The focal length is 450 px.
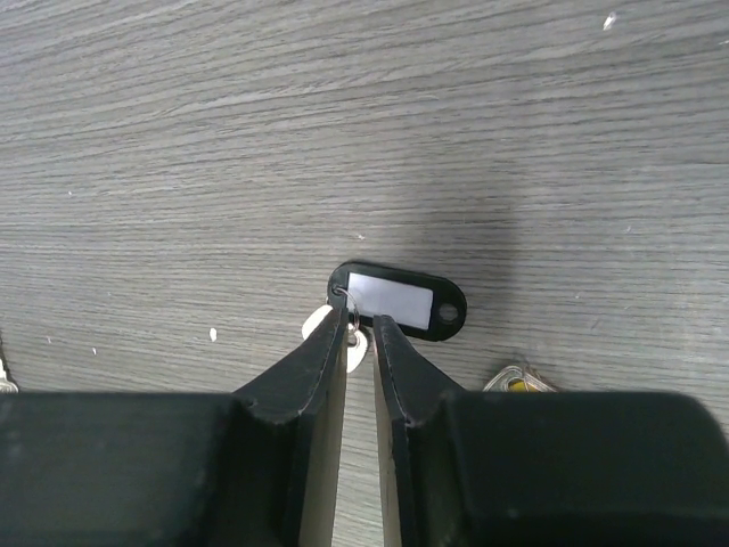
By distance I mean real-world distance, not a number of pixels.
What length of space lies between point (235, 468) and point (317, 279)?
12.3 cm

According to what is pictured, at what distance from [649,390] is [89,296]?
0.233 m

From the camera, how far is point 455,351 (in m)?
0.148

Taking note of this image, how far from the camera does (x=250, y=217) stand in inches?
6.61

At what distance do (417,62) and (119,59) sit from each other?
124 mm

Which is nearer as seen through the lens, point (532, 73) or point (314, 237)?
point (532, 73)

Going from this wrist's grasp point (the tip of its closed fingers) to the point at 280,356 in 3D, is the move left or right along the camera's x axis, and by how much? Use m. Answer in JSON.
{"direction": "left", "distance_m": 0.031}

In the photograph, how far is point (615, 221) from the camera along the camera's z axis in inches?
4.80

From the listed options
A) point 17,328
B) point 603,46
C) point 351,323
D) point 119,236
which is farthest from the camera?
point 17,328

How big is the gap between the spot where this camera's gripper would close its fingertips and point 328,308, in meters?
0.017

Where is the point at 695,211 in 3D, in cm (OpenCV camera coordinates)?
(8.5, -1.6, 11.4)

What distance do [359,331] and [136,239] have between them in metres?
0.110

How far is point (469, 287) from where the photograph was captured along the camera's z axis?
0.141 m

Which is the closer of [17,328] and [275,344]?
[275,344]

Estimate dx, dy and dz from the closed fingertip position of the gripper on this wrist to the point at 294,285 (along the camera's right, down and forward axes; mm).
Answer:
(-24, -13, 17)

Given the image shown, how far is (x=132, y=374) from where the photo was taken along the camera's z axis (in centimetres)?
21.3

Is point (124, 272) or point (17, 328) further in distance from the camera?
point (17, 328)

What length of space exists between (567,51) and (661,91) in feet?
0.083

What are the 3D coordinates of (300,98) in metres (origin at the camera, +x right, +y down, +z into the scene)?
(-0.022, -0.059, 0.150)

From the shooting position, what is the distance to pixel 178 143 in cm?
17.4

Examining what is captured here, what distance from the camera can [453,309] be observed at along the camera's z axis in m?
0.143

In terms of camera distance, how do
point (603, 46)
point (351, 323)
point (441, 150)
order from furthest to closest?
1. point (351, 323)
2. point (441, 150)
3. point (603, 46)

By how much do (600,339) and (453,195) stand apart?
60 mm

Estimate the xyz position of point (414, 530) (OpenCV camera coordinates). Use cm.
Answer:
(0.7, 3.8, 6.5)

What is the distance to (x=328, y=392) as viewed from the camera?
0.092m

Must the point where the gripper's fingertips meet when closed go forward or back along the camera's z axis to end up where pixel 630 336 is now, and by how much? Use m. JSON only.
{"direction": "back", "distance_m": 0.023}

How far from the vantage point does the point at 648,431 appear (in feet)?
0.108
